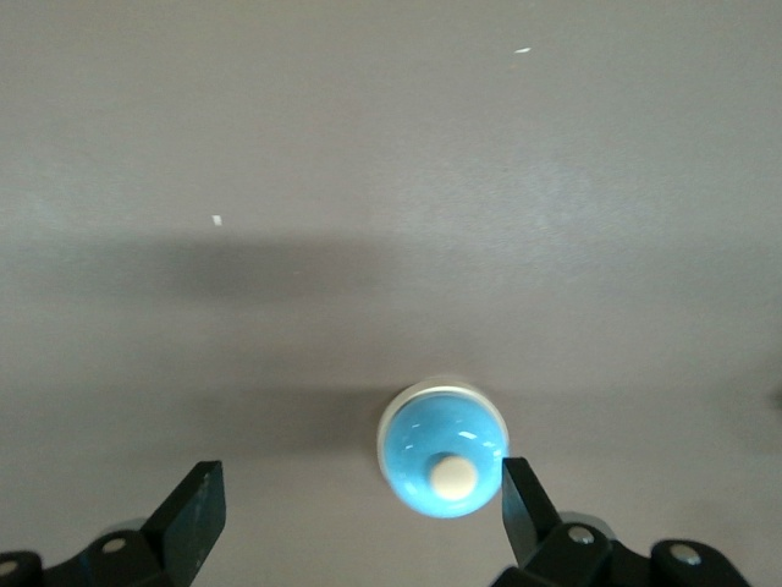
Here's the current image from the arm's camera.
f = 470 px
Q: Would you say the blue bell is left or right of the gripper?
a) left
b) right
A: b)
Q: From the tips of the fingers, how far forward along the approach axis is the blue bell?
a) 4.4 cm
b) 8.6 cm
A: a)
